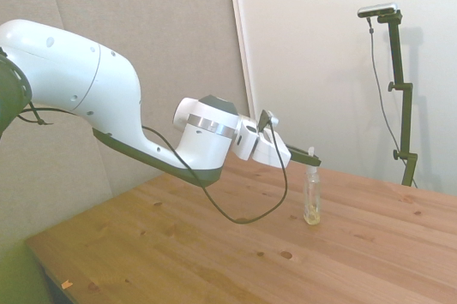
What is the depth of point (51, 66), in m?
0.438
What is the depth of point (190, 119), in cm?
66.4
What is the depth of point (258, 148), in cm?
70.8
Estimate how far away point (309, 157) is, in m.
0.803
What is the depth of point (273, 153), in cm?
70.4
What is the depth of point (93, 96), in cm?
48.0
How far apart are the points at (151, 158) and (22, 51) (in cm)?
24.4
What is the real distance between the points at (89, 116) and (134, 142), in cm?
7.8
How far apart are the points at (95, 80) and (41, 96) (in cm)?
6.8
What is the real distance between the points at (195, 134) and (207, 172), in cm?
7.6
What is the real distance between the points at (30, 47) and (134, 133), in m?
0.184
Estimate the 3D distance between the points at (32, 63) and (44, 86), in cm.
3.1
